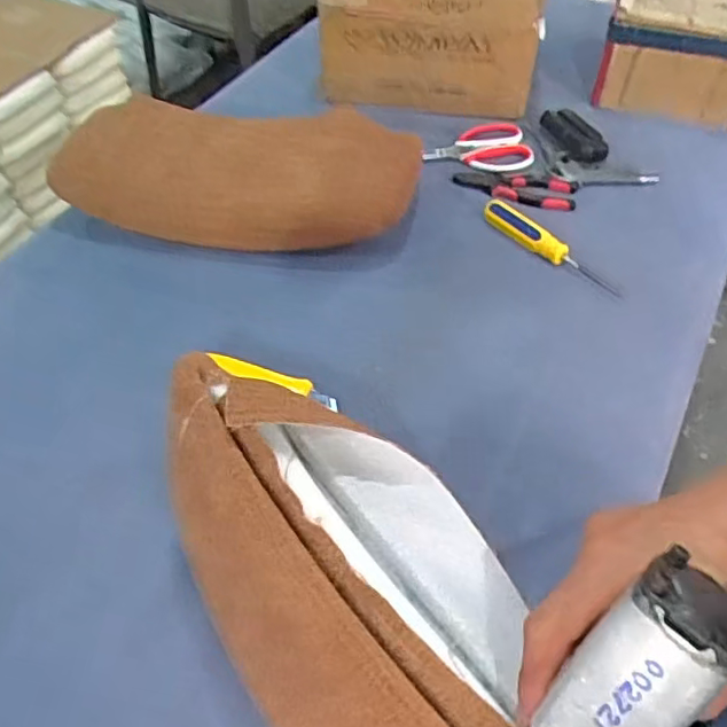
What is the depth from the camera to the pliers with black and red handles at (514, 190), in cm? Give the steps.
Edge pixels: (451, 180), (575, 193)
Actual size across the view ~ 15.8 cm
Apparent size = sqrt((575 - 451)**2 + (193 - 180)**2) = 125 px
Focal length ~ 680 px
Depth = focal length * actual size / apparent size = 680 * 15.8 / 125 = 86.0 cm
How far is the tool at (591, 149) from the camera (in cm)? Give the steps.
Edge pixels: (547, 109), (647, 185)
Actual size across the view ~ 16.7 cm
Apparent size = sqrt((647 - 547)**2 + (185 - 109)**2) = 126 px
Depth = focal length * actual size / apparent size = 680 * 16.7 / 126 = 90.1 cm
